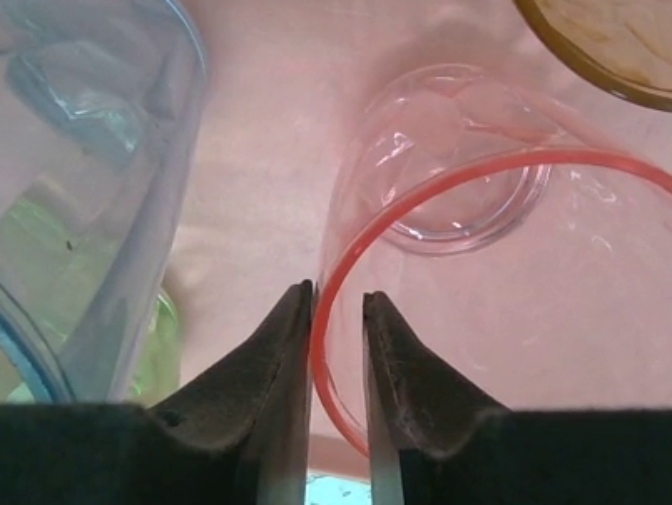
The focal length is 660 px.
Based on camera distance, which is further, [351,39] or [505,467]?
[351,39]

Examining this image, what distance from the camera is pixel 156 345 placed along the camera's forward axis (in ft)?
0.779

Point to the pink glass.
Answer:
(475, 188)

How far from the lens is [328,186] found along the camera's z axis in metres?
0.210

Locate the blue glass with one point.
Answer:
(92, 154)

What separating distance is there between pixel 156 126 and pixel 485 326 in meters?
0.132

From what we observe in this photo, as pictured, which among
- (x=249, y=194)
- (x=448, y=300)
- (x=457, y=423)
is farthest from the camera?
(x=448, y=300)

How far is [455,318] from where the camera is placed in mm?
235

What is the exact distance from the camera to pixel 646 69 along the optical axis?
19.1 centimetres

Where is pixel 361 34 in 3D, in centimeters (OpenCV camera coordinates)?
(0.7, -6.2, 18.4)

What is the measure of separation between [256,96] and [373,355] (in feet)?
0.371

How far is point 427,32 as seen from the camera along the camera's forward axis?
7.25 inches

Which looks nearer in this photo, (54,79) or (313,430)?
(54,79)

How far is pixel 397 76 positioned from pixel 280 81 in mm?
34

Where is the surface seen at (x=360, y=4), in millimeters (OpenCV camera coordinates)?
(7, -69, 180)

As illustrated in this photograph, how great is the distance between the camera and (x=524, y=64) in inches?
7.45

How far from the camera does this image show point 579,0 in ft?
0.590

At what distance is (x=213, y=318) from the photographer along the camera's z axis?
0.778 feet

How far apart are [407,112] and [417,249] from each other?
0.048 m
